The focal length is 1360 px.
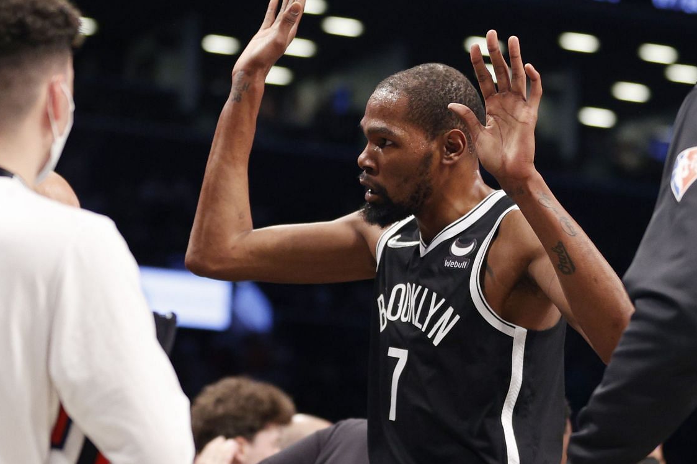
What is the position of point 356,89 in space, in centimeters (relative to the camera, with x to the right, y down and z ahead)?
(12, -221, 2128)

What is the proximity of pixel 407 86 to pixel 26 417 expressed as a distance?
1845mm

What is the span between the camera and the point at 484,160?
10.7 ft

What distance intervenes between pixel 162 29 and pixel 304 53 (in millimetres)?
2098

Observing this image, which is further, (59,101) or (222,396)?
(222,396)

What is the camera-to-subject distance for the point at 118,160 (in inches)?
718

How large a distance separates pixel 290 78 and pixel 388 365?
17.2 metres

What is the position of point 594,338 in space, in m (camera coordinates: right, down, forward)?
(0.58, 0.25, 3.22)

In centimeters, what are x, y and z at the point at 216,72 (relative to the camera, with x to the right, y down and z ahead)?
(-191, -233, 2017)

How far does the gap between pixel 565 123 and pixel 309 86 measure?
404 centimetres

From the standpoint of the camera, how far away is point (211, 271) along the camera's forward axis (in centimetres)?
395

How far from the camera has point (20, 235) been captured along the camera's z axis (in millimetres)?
2231

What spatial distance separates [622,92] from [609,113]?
496mm

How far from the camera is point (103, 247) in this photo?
2.26 metres

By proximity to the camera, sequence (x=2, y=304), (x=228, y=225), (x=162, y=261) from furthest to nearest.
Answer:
1. (x=162, y=261)
2. (x=228, y=225)
3. (x=2, y=304)

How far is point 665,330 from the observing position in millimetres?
2322

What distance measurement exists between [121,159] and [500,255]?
49.7 feet

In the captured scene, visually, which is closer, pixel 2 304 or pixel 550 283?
pixel 2 304

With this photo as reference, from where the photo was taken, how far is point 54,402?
2.30 metres

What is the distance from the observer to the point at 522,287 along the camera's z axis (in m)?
3.50

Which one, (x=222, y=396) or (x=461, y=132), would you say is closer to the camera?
(x=461, y=132)

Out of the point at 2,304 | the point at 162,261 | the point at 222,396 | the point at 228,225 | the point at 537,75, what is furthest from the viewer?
the point at 162,261

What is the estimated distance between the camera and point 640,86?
22.0m
